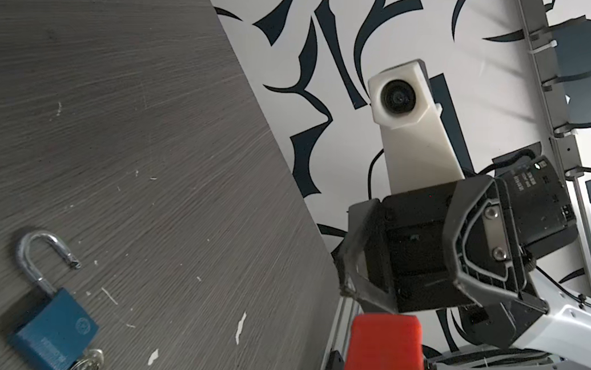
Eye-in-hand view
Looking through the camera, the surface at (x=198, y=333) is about 378 mm away.
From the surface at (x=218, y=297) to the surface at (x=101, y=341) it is 127 mm.
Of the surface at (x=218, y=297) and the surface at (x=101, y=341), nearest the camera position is the surface at (x=101, y=341).
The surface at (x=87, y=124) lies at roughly 349 mm from the camera.
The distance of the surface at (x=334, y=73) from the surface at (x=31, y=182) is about 465 mm.
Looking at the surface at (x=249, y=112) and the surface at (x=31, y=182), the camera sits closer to the surface at (x=31, y=182).
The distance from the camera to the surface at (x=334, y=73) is 653 mm.
